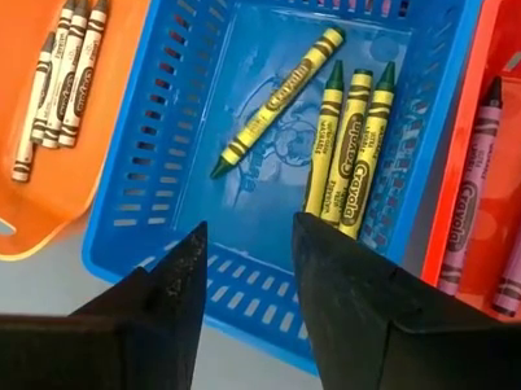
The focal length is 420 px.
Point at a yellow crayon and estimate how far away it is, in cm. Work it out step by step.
Location: (331, 40)
Endpoints: (212, 178), (340, 28)
Span in the image = √((340 − 212)² + (178 − 28)²) = 197 px
Physical span ≈ 9.1 cm
Distance from the camera = focal length × physical span / span in the image = 420 × 9.1 / 197 = 19.4 cm
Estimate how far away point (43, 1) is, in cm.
24.1
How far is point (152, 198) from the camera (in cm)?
19.8
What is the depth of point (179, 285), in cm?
6.8
